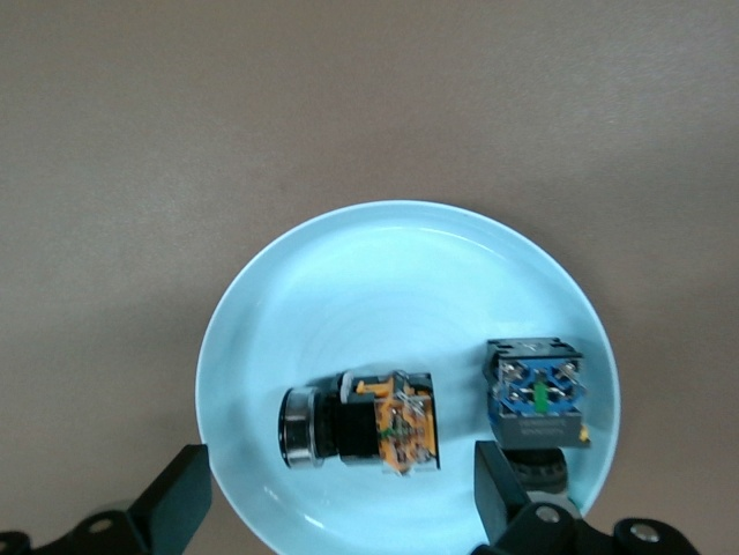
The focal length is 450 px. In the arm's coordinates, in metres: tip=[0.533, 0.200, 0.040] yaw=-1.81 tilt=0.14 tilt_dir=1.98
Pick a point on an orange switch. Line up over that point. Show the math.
Orange switch: pixel (381, 420)
Spot straight below the gripper: (353, 424)
Error right in the picture ≈ 0.011 m
Error up in the picture ≈ 0.002 m
Picture right, in the arm's axes = (cos(yaw), sin(yaw)) = (cos(-1.81), sin(-1.81)) = (-0.237, -0.972)
Picture up, in the arm's axes = (-sin(yaw), cos(yaw)) = (0.972, -0.237)
Move = error right × picture right + error up × picture up = 0.011 × (-0.237, -0.972) + 0.002 × (0.972, -0.237) = (-0.001, -0.011) m
Goal = tip + move = (0.533, 0.200) + (-0.001, -0.011) = (0.532, 0.189) m
Length of the move = √((-0.001)² + (-0.011)²) = 0.011 m
Lined up before moving (within 0.02 m)? 0.011 < 0.02, so yes
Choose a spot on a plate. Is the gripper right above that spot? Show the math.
Plate: pixel (381, 279)
Spot straight below the gripper: (353, 424)
Error right in the picture ≈ 0.010 m
Error up in the picture ≈ 0.056 m
Picture right, in the arm's axes = (cos(yaw), sin(yaw)) = (cos(-1.81), sin(-1.81)) = (-0.237, -0.972)
Picture up, in the arm's axes = (-sin(yaw), cos(yaw)) = (0.972, -0.237)
Move = error right × picture right + error up × picture up = 0.010 × (-0.237, -0.972) + 0.056 × (0.972, -0.237) = (0.052, -0.023) m
Goal = tip + move = (0.533, 0.200) + (0.052, -0.023) = (0.585, 0.177) m
Length of the move = √(0.052² + (-0.023)²) = 0.057 m
Lined up (within 0.02 m)? 0.057 ≥ 0.02, so no
